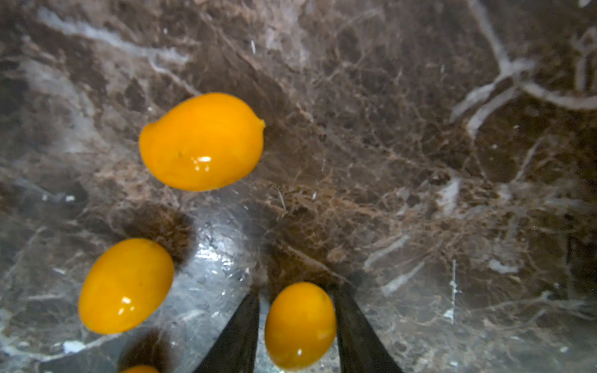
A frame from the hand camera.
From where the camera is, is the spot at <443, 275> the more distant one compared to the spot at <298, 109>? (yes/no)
Yes.
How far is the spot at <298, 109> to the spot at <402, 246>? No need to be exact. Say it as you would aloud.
Seventy-two millimetres.
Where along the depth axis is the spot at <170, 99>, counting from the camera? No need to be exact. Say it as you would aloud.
Seventy-six millimetres.
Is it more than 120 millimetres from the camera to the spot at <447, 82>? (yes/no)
No.
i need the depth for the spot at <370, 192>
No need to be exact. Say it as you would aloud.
Eighty-seven millimetres.
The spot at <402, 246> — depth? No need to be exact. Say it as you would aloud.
Ninety-four millimetres.
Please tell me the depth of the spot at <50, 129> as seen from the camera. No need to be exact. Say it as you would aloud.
Seventy-six millimetres.
